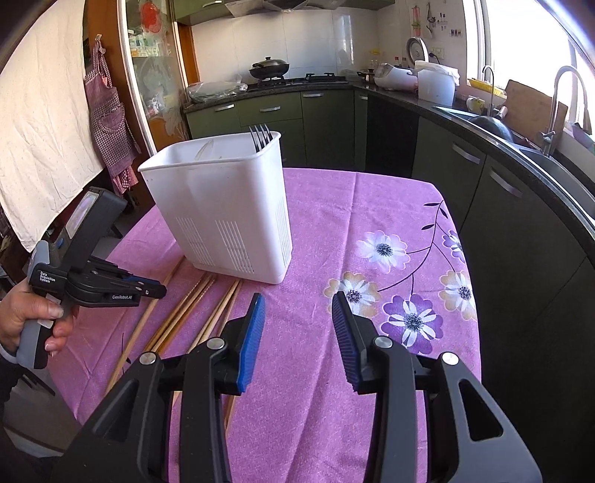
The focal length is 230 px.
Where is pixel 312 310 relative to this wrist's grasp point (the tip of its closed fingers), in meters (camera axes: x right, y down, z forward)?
(0.017, 0.032, 0.106)

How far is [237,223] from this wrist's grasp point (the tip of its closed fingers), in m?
0.10

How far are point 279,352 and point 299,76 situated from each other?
2.22 meters

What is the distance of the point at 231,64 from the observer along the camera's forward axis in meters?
1.53

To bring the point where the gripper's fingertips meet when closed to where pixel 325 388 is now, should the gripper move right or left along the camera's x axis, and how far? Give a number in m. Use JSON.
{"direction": "right", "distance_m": 0.026}

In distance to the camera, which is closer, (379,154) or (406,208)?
(406,208)

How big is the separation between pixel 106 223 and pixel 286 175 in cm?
36.1

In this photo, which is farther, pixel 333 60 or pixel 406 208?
pixel 333 60

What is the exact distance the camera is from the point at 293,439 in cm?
14.2

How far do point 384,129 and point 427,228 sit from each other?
1.05m

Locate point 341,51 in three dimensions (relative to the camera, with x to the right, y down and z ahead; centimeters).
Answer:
(42.8, -179.6, 152.2)

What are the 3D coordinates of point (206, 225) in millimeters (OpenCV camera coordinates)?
(-88, -20, 214)

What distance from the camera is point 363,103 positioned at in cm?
128.9

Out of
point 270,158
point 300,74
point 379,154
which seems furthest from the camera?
point 300,74

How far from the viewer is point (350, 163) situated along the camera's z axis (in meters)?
1.83

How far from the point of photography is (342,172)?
17.62 inches

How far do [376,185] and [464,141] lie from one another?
0.44m

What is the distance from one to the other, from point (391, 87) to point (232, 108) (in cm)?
110.5

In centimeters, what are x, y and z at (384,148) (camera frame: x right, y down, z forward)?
(51.4, -56.4, 117.5)

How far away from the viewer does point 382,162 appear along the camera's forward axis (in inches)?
49.81

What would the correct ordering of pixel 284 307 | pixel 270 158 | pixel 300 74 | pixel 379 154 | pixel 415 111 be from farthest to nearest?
pixel 300 74 → pixel 379 154 → pixel 415 111 → pixel 284 307 → pixel 270 158

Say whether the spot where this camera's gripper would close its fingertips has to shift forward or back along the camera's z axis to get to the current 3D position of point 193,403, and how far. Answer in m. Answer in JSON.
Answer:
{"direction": "back", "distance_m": 0.083}

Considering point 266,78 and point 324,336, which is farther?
point 266,78

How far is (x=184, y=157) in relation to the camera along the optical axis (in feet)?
0.74

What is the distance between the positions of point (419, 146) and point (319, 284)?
866mm

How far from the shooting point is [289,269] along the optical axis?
0.28 meters

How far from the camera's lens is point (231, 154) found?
21.1cm
